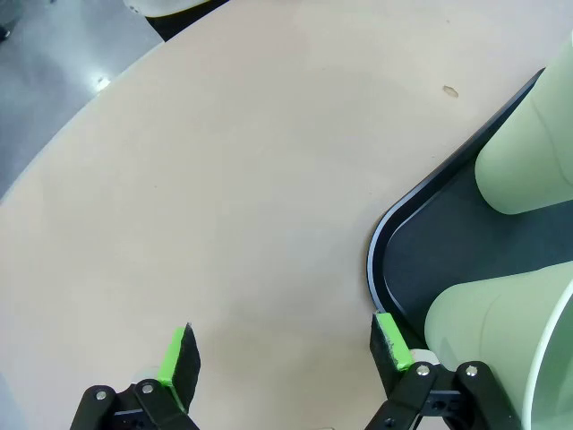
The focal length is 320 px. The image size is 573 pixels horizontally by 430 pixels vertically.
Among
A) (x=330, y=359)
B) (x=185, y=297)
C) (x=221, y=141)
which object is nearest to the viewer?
(x=330, y=359)

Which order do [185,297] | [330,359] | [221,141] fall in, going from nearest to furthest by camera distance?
[330,359], [185,297], [221,141]

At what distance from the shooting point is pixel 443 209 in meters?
0.236

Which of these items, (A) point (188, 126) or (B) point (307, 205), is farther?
(A) point (188, 126)

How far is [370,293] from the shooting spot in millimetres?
233

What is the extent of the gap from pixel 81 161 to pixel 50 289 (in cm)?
13.7

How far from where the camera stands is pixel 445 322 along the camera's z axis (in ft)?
0.567

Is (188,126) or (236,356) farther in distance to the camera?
(188,126)

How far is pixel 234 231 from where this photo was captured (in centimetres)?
25.4

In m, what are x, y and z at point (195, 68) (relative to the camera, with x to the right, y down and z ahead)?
(-0.089, -0.148, 0.290)

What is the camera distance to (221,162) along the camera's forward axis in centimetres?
26.7

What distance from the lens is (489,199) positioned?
0.739 feet

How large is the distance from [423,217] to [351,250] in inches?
2.46

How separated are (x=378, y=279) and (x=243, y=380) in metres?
0.129

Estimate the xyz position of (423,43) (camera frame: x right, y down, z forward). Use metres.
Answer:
(0.137, -0.172, 0.268)

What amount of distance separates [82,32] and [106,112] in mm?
1761

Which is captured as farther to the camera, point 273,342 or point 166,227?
point 166,227

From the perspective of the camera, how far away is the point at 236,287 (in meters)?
0.245

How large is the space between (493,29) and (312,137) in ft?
0.837

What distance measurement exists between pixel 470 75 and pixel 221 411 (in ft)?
1.225

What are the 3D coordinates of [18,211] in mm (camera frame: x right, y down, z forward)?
(-315, -8, 291)

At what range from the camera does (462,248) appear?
0.228 meters

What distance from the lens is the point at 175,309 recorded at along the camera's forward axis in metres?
0.248
